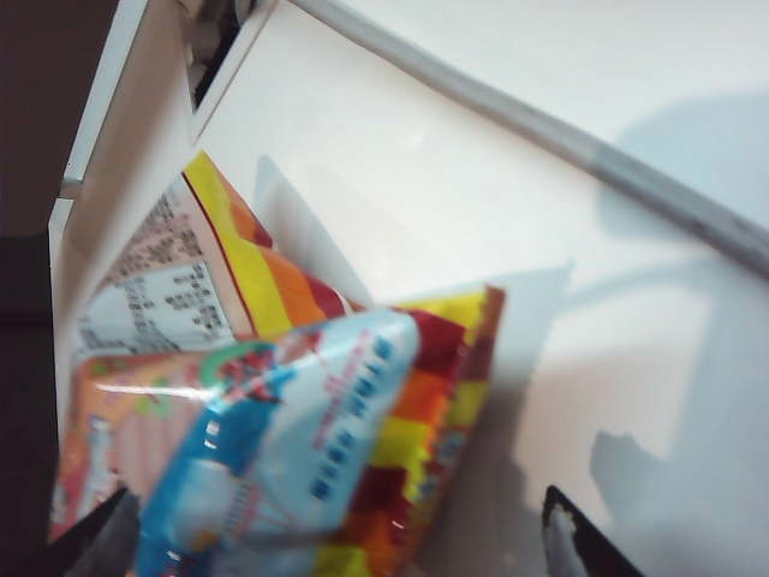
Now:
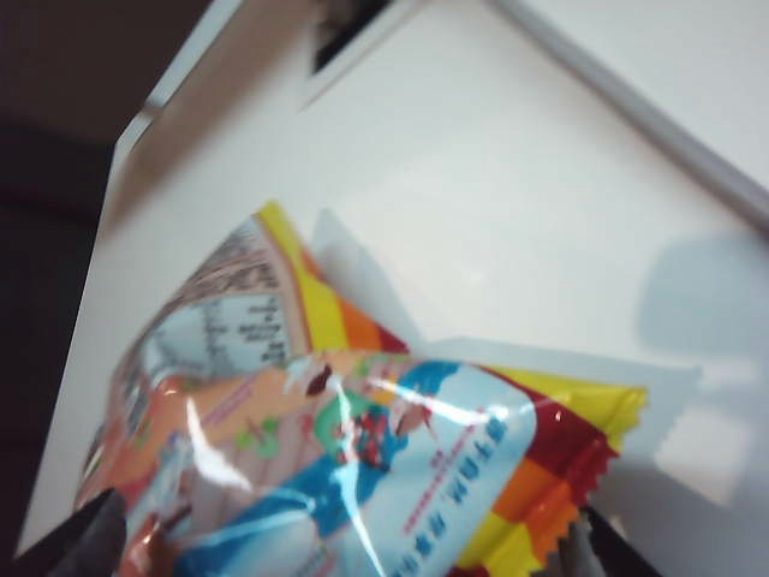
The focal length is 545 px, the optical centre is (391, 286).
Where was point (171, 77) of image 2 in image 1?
[80, 152]
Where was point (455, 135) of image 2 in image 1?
[316, 120]
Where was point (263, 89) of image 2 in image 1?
[160, 135]
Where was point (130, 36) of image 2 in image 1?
[28, 124]
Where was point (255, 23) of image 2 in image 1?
[139, 79]
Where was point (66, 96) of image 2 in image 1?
out of view
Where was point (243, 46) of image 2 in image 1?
[134, 103]
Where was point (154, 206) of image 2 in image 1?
[96, 276]
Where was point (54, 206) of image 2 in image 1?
[12, 316]
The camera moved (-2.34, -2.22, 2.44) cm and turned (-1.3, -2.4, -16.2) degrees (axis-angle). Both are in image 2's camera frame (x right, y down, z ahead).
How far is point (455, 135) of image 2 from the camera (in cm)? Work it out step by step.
Match in image 1: (316, 120)
Lens distortion: small
Corrected for the turn = (316, 120) rotated by (1.3, 2.4, 16.2) degrees = (390, 96)
Parallax in x = 390 - 455 = -65 px
Pixels from centre = 390 - 391 = -1 px
Depth = (focal length × move right - pixels from centre × move ahead) / parallax = (545 × (-2.34) - (-1) × 2.44) / (-65) = (-1275.3 - (-2.44)) / (-65) = -1272.86 / (-65) = 19.6 cm
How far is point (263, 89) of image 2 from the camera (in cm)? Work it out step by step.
Match in image 1: (160, 135)
Lens distortion: small
Corrected for the turn = (160, 135) rotated by (1.3, 2.4, 16.2) degrees = (237, 69)
Parallax in x = 237 - 263 = -26 px
Pixels from centre = 237 - 391 = -154 px
Depth = (focal length × move right - pixels from centre × move ahead) / parallax = (545 × (-2.34) - (-154) × 2.44) / (-26) = (-1275.3 - (-375.76)) / (-26) = -899.54 / (-26) = 34.6 cm
